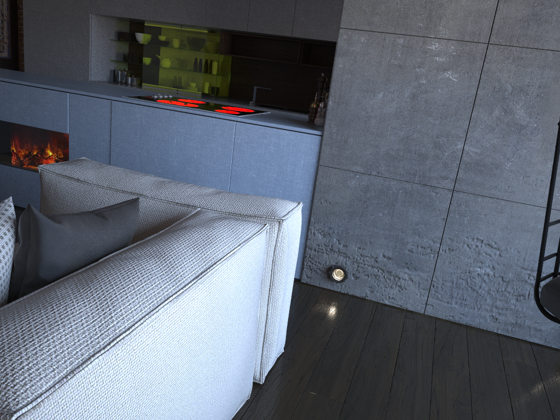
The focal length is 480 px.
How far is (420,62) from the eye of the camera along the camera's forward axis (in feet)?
7.33

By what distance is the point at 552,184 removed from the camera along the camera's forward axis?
1.28m

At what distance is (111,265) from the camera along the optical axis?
1.10 m

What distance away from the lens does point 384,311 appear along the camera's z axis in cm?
250

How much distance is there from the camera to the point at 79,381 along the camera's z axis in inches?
30.3

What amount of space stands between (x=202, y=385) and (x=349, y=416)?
0.76 metres

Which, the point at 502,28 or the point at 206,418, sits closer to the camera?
the point at 206,418

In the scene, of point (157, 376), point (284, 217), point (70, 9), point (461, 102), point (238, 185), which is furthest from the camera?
point (70, 9)

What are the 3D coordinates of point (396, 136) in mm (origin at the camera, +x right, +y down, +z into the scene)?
(563, -372, 2350)

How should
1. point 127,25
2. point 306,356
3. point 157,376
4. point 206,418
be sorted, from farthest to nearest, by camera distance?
point 127,25
point 306,356
point 206,418
point 157,376

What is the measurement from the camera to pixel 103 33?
5591 millimetres

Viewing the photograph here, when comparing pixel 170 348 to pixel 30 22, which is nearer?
pixel 170 348

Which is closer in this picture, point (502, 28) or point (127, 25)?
point (502, 28)

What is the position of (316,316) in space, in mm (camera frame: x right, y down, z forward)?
(180, 502, 2358)

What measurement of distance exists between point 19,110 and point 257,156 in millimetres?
1622

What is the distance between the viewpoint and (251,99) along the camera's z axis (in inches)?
225

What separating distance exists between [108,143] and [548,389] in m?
2.59

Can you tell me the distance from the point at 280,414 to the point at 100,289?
0.94 metres

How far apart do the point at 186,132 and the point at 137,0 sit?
124 inches

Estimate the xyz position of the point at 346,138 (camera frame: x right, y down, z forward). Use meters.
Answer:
(0.33, -0.37, 2.43)

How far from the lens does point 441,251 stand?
241 cm

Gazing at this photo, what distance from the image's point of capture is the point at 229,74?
224 inches

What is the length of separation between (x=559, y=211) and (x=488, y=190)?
0.31 meters
